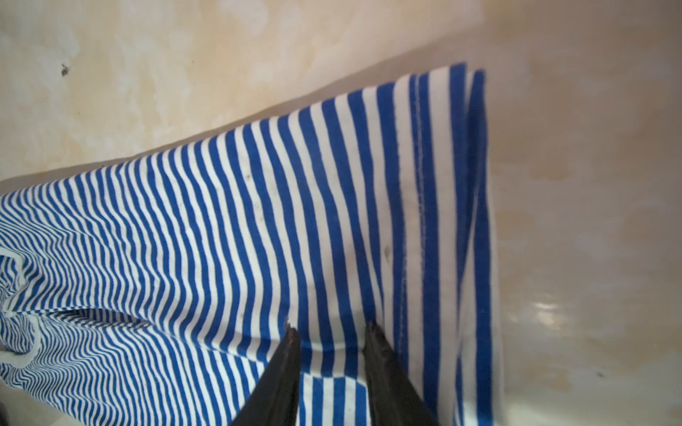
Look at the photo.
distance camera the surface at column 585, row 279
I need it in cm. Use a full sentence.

From where the picture was taken, the surface at column 585, row 279 is about 6.7 centimeters away.

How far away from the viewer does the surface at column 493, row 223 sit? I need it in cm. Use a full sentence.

In camera coordinates, the surface at column 493, row 223 has a depth of 7.1 centimeters.

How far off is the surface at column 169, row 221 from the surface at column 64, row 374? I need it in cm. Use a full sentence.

The surface at column 169, row 221 lies at a distance from the surface at column 64, row 374 of about 22.0 centimeters.

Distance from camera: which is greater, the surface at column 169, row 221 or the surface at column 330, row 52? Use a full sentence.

Looking at the surface at column 169, row 221 and the surface at column 330, row 52, the one further back is the surface at column 169, row 221.

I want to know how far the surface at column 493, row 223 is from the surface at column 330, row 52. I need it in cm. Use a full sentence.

In the real scene, the surface at column 493, row 223 and the surface at column 330, row 52 are separated by 7.3 centimeters, point to point.

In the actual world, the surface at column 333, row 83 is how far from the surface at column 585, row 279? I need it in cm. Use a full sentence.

The direct distance between the surface at column 333, row 83 and the surface at column 585, row 279 works out to 9.3 centimeters.

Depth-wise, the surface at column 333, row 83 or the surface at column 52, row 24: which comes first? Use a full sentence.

Between the surface at column 52, row 24 and the surface at column 333, row 83, the nearer to the camera turns out to be the surface at column 333, row 83.

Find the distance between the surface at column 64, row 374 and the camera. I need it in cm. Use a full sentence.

From the viewpoint of this photo, the surface at column 64, row 374 is 21.2 centimeters away.

